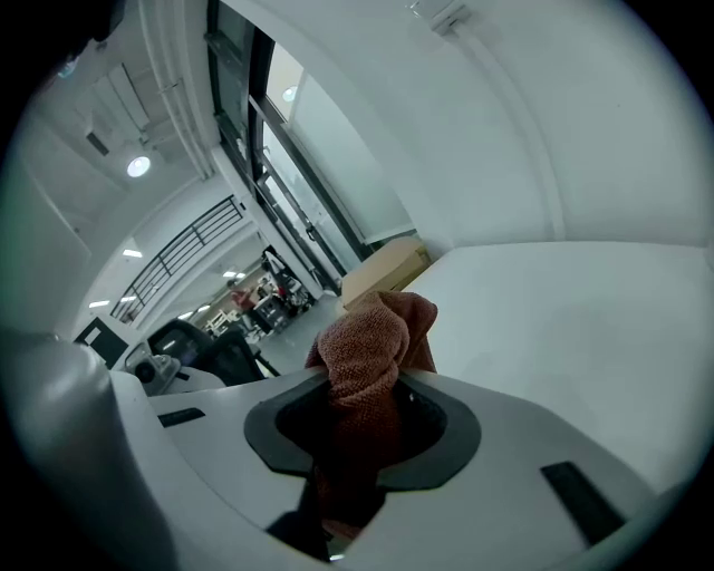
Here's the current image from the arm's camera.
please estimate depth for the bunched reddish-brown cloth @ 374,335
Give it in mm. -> Depth: 84 mm.
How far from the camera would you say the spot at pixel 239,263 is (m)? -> Around 3.903 m.
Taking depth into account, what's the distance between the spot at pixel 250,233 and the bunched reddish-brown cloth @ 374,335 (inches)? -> roughly 195.3 in
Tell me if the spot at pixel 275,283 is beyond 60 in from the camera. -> yes
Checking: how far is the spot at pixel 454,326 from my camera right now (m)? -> Roughly 0.245 m.
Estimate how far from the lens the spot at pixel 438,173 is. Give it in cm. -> It's about 33.9 cm away.
